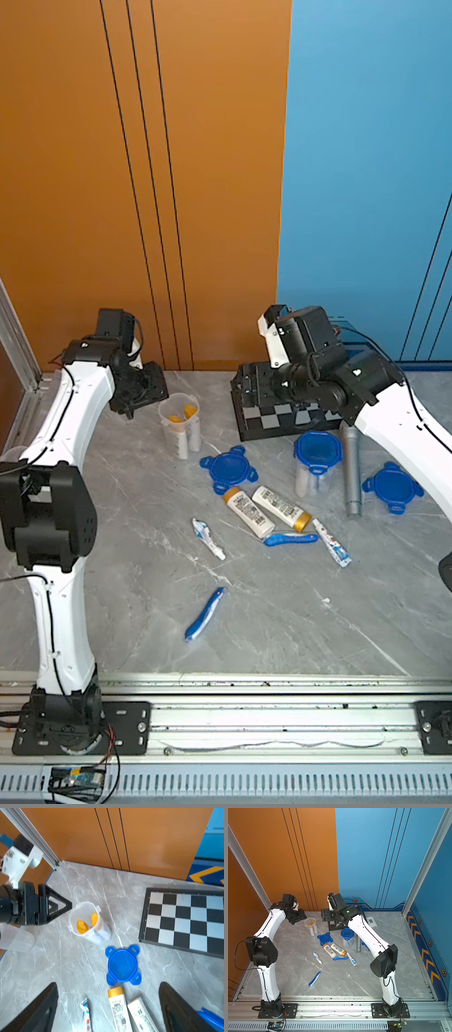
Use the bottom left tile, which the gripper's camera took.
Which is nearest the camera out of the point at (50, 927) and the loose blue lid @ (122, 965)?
Looks like the loose blue lid @ (122, 965).
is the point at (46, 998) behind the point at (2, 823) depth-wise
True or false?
false
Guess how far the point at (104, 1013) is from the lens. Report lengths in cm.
Roughly 34.1 cm from the viewpoint.
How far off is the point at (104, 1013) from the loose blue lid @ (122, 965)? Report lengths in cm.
Approximately 12.5 cm.
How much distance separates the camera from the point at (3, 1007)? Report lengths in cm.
Estimated at 42.1 cm.
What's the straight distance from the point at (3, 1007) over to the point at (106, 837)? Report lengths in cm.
Close to 63.7 cm.
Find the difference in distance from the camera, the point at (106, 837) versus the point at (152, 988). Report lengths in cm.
About 7.3 cm further away.
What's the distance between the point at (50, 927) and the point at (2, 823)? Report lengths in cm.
Roughly 38.7 cm in a straight line.
